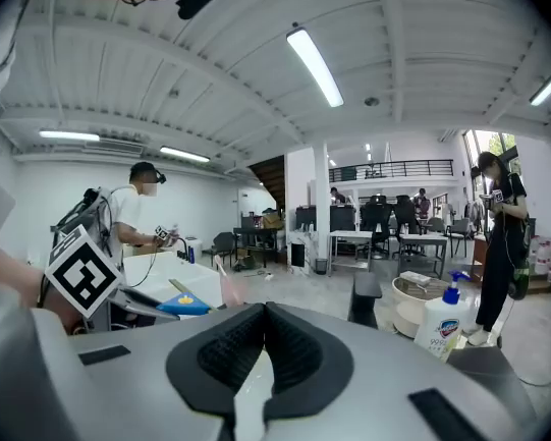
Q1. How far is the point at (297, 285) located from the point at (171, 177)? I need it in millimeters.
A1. About 4708 mm

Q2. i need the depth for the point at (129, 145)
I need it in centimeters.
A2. About 253.0 cm

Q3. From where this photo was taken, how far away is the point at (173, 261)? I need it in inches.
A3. About 69.7 in

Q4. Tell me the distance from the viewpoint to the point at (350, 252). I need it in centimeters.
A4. About 331.5 cm

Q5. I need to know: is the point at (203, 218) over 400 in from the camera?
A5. Nope

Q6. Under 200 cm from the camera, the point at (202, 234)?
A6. Nope

